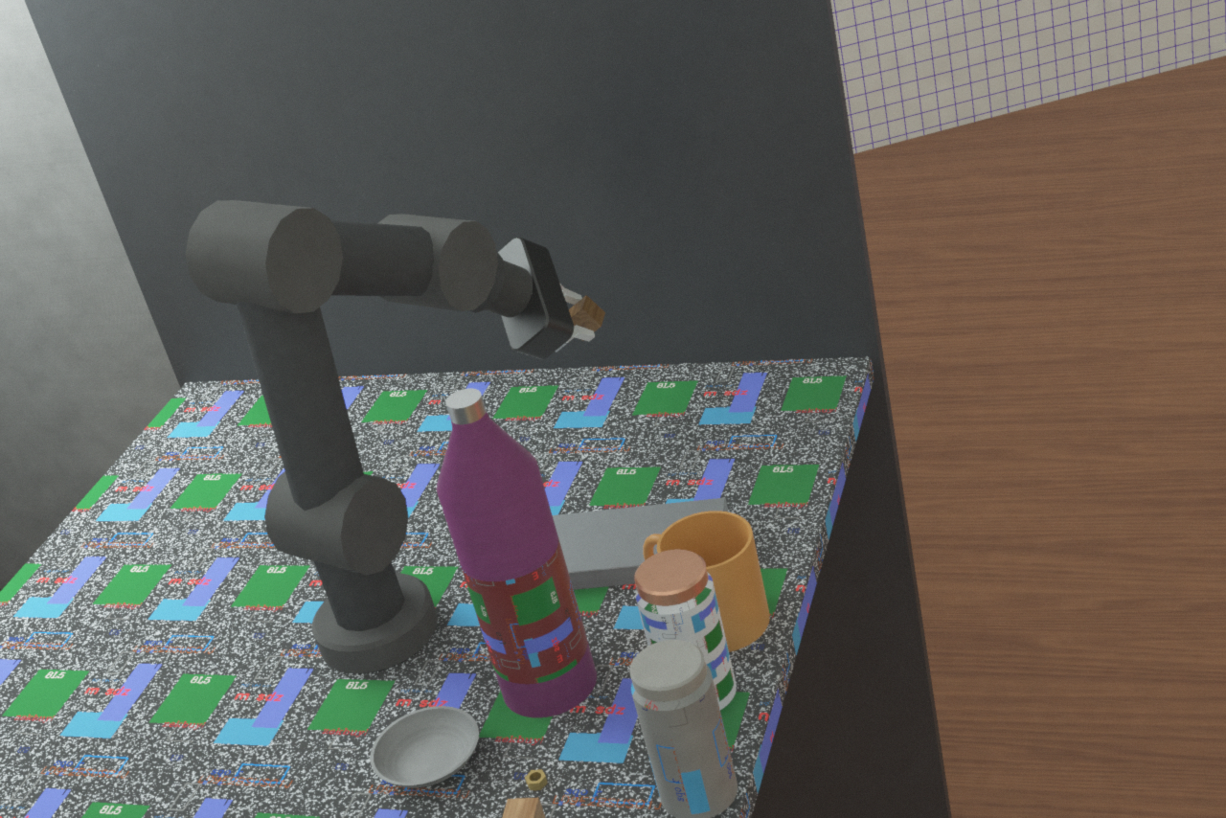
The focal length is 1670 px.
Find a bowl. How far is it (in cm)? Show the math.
Position in the image: (424, 746)
Edge pixels: (373, 768), (477, 726)
Span in the image = √((477 - 373)² + (768 - 726)²) = 112 px
True span ≈ 9.7 cm
Distance = focal length × true span / span in the image = 1670 × 9.7 / 112 = 144.6 cm
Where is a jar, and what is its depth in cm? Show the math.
Position in the image: (685, 611)
Edge pixels: (646, 640), (721, 623)
Span in the image = √((721 - 646)² + (640 - 623)²) = 77 px
True span ≈ 6.4 cm
Distance = focal length × true span / span in the image = 1670 × 6.4 / 77 = 138.8 cm
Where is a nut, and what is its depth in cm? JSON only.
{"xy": [533, 777], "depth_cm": 142.1}
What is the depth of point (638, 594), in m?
1.41
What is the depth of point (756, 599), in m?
1.50
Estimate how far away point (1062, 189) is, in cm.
405.4
